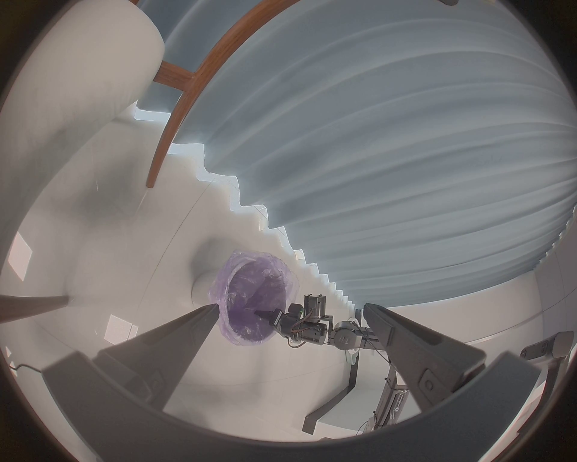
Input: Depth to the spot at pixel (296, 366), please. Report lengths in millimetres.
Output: The camera is 771mm from the spot at pixel (296, 366).
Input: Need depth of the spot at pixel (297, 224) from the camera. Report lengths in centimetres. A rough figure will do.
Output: Roughly 87cm from the viewpoint.
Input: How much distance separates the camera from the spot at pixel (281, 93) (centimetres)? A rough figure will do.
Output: Depth: 35cm.
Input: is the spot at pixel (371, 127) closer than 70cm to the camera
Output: Yes
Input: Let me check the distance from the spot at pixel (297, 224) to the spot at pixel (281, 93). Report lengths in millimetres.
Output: I'd say 635mm.
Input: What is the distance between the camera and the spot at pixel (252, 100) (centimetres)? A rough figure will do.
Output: That's 41cm.
